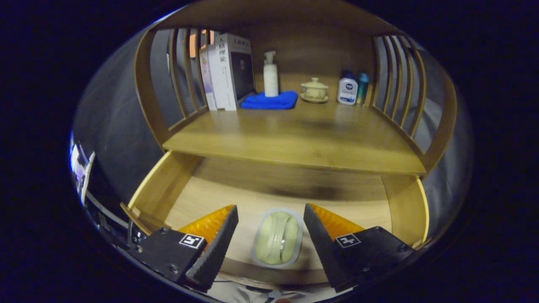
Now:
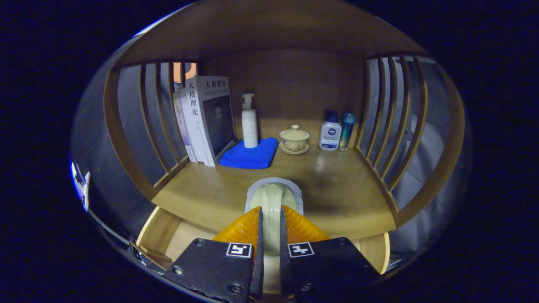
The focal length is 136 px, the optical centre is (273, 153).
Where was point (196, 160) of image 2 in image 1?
[216, 107]
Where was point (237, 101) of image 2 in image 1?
[258, 60]
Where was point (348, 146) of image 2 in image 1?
[364, 103]
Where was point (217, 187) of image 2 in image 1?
[241, 122]
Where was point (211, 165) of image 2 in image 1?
[232, 108]
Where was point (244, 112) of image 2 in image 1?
[266, 66]
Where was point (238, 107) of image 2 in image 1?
[259, 64]
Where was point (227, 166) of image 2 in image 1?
[249, 108]
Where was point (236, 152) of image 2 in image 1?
[259, 98]
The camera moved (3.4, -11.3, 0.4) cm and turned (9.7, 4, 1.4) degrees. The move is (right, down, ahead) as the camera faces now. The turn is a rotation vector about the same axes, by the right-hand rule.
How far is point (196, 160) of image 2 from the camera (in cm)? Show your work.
Match in image 1: (216, 107)
Lens distortion: too large to triangulate
Depth by eye ≈ 35.8 cm
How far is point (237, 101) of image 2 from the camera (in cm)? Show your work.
Match in image 1: (258, 60)
Lens distortion: too large to triangulate
Depth by eye ≈ 41.7 cm
